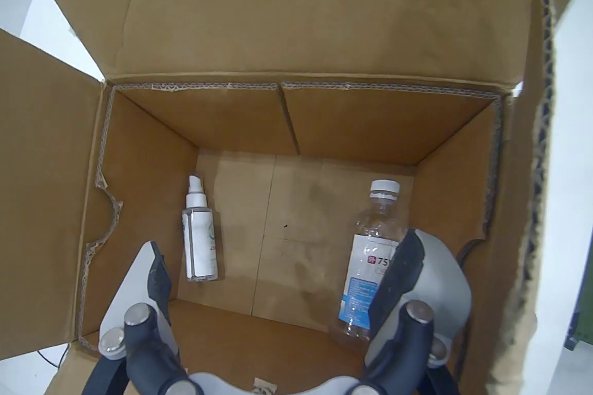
**Question:** Which has more distance from the camera: the small spray bottle or the open box?
**Answer:** the small spray bottle

**Question:** 5 cm of clearance, enough for the small spray bottle? Write 1 for yes and 0 for no.
**Answer:** 1

**Question:** how long is the small spray bottle actually, not in the image
Report lengths in centimetres.
**Answer:** 14 cm

